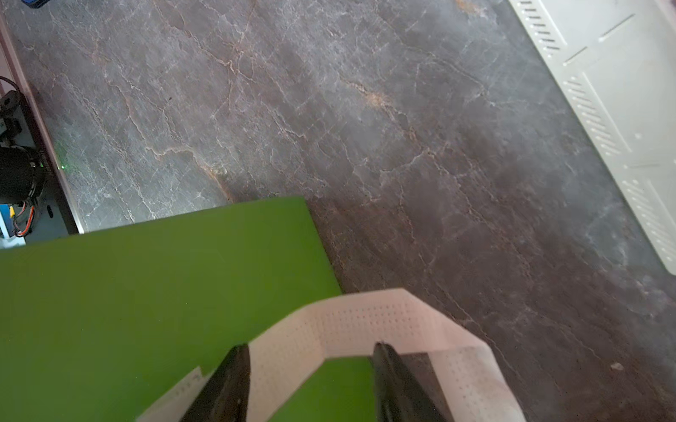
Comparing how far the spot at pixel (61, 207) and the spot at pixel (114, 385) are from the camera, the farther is the spot at pixel (61, 207).
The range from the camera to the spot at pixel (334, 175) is 0.269m.
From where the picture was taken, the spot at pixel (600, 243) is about 0.245m away.
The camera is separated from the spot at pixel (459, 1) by 0.248m.
